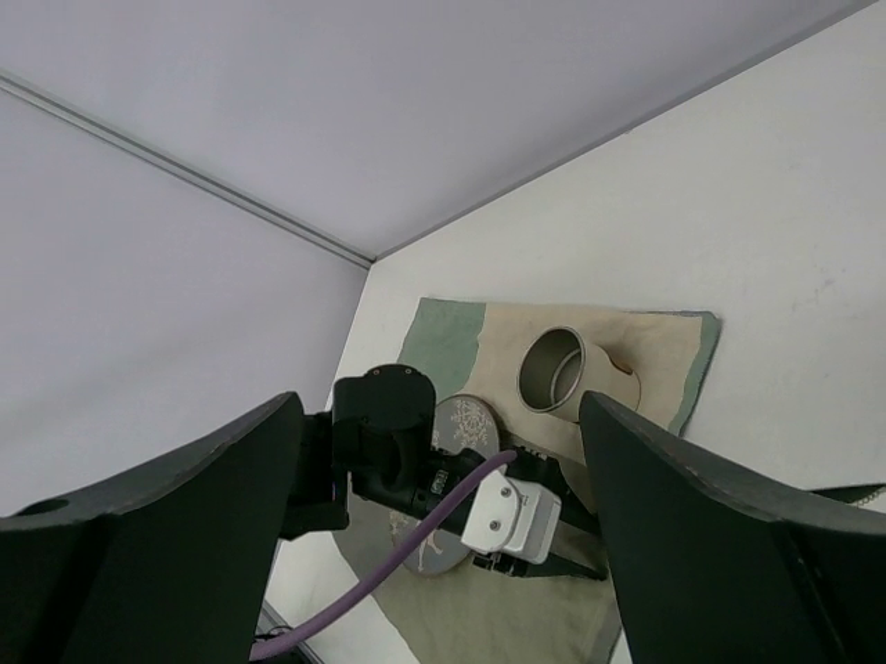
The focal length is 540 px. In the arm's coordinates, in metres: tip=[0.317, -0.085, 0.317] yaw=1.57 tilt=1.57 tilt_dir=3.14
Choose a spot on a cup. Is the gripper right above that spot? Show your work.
Cup: at (561, 367)
Where the gripper would land: (879, 585)
Gap right in the picture ~ -0.155 m
Gap up in the picture ~ 0.221 m
Picture right, in the arm's axes = (cos(yaw), sin(yaw)) = (cos(1.57), sin(1.57)) = (0.001, 1.000)
Picture up, in the arm's axes = (-sin(yaw), cos(yaw)) = (-1.000, 0.001)
Move = gap right * picture right + gap up * picture up = -0.155 * (0.001, 1.000) + 0.221 * (-1.000, 0.001) = (-0.221, -0.155) m
Goal = tip + move = (0.317, -0.085) + (-0.221, -0.155) = (0.096, -0.240) m
Length of the move = sqrt((-0.221)**2 + (-0.155)**2) = 0.270 m
Lined up (within 0.02 m)? 0.270 >= 0.02, so no
